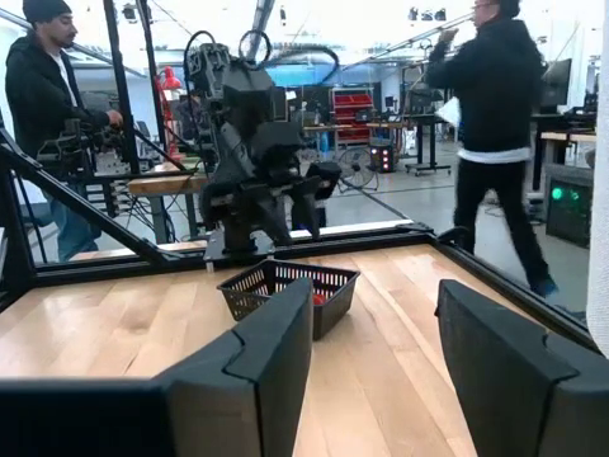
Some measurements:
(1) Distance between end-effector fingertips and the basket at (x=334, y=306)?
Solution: Straight-line range from the fingertips to the basket at (x=334, y=306): 16.0 inches.
